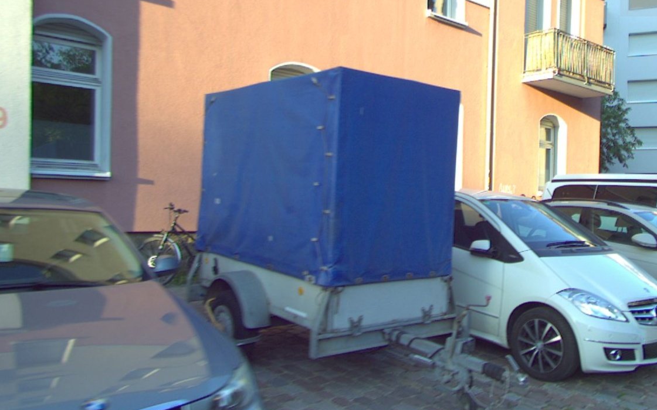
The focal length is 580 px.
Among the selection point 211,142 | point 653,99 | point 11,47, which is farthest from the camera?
point 653,99

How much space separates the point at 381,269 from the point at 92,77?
5.87 meters

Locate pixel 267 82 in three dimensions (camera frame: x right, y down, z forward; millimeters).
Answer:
(-504, -990, 4948)

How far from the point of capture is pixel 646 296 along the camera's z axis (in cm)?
489

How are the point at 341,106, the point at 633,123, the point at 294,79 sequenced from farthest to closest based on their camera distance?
the point at 633,123
the point at 294,79
the point at 341,106

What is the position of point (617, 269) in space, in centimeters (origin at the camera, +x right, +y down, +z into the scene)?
(259, 55, 507)

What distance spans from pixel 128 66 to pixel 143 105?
0.54 m

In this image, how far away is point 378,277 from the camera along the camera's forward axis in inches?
174

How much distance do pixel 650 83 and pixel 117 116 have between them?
35587 mm

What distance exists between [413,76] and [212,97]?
7.24ft

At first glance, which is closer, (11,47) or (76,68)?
(11,47)

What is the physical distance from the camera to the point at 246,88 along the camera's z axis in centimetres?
523

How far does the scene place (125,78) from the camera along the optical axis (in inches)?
326

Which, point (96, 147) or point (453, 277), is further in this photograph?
point (96, 147)

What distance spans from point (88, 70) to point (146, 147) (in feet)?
4.25

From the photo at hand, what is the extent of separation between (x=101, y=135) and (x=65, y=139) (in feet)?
1.51

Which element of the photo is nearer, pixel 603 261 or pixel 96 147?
pixel 603 261

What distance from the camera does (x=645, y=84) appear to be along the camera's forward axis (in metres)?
35.0

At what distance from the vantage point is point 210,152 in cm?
580

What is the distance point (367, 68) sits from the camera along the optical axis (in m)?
4.24

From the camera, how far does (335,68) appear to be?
4.16m

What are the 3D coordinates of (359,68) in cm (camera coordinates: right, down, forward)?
(23, -95, 420)

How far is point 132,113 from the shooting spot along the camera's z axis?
8.37 m
